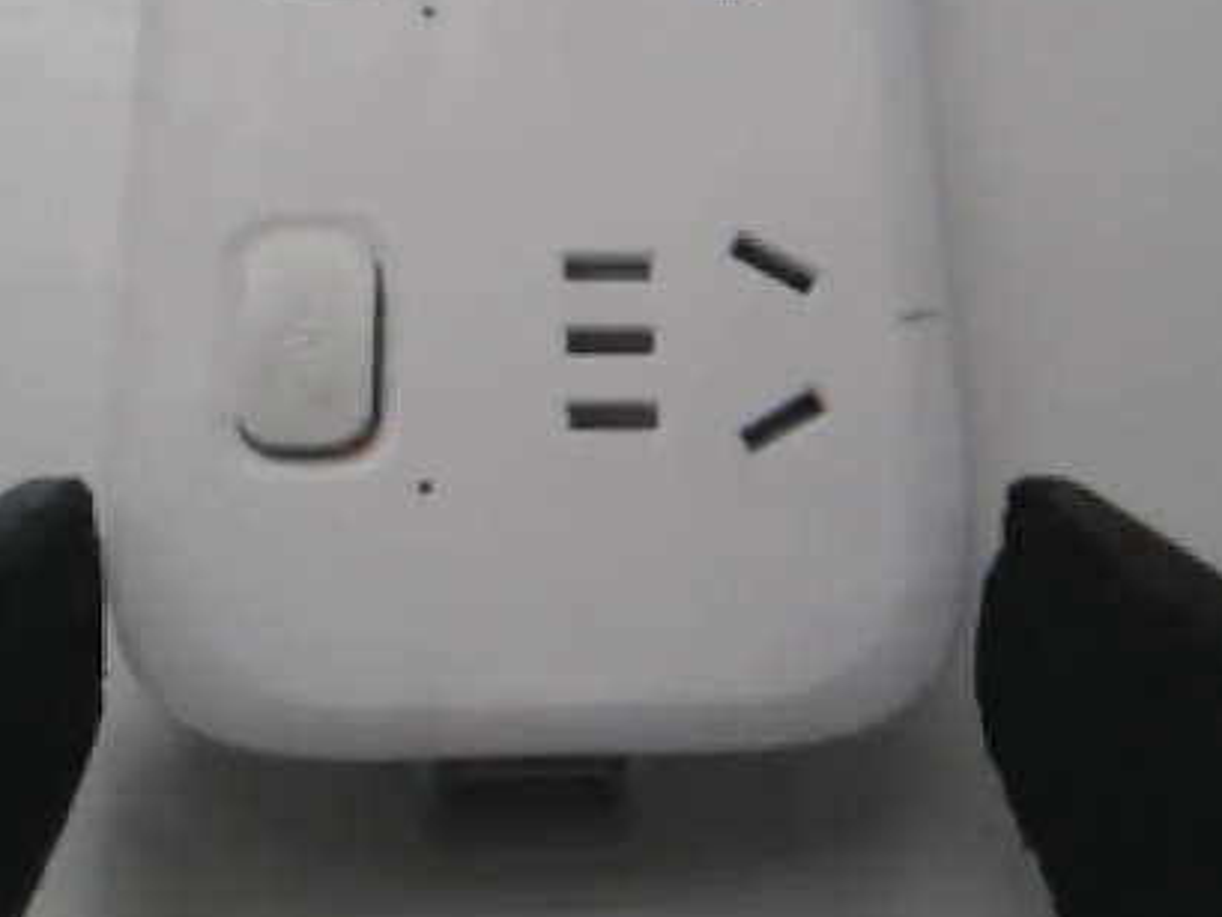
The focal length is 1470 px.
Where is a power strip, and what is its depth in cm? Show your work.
Location: (536, 407)
Edges: (135, 179), (930, 179)
Apparent size = 930 − 135 = 795 px
Physical size ≈ 7.1 cm
Depth = focal length × physical size ÷ apparent size = 1470 × 7.1 ÷ 795 = 13.1 cm
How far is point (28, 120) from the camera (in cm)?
15.8
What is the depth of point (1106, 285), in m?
0.164
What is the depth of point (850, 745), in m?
0.146
